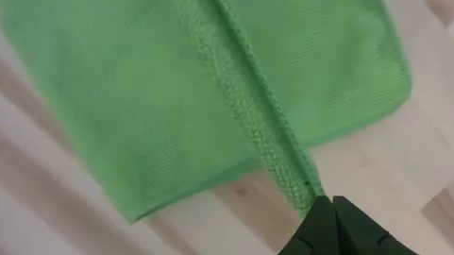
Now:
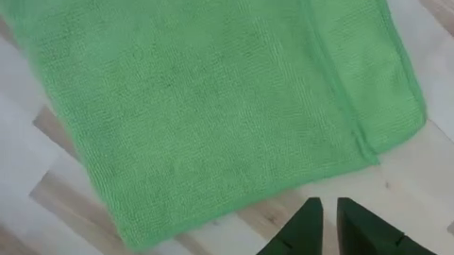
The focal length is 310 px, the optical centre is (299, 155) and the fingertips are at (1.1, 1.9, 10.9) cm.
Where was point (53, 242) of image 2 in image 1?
out of view
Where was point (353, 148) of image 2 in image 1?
[333, 118]
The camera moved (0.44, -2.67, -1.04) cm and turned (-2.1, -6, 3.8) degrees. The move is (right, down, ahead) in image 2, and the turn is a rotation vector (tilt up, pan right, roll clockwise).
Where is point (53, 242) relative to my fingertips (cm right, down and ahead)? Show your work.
In image 1: out of view, so can't triangulate
Depth by eye ≈ 21.5 cm
Right of the camera ≈ -17.4 cm
Down from the camera ≈ 6.1 cm
Offset = (right, down, depth) - fingertips = (-17.4, 6.1, 21.5) - (1.1, 1.9, 10.9) = (-18.5, 4.2, 10.6) cm
Between the fingers? no
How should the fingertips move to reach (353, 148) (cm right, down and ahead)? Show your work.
In image 1: (333, 118)
Lens distortion: small
With the camera's turn undone = (333, 118) rotated by (2.1, 6, -3.8) degrees = (364, 102)
Disparity in y = 102 - 148 = -46 px
Pixels from centre = 102 - 155 = -53 px
Depth = (focal length × move down - pixels from centre × move ahead) / disparity = (310 × (-2.67) - (-53) × (-1.04)) / (-46) = (-827.7 - 55.12) / (-46) = -882.82 / (-46) = 19.2 cm
Right of the camera = (x - centre x) × depth / focal length = (353 - 299) × 19.2 / 310 = 3.3 cm
Down from the camera = (y - centre y) × depth / focal length = (148 - 155) × 19.2 / 310 = -0.4 cm
Offset = (right, down, depth) - fingertips = (3.3, -0.4, 19.2) - (1.1, 1.9, 10.9) = (2.2, -2.3, 8.3) cm
Between the fingers? no
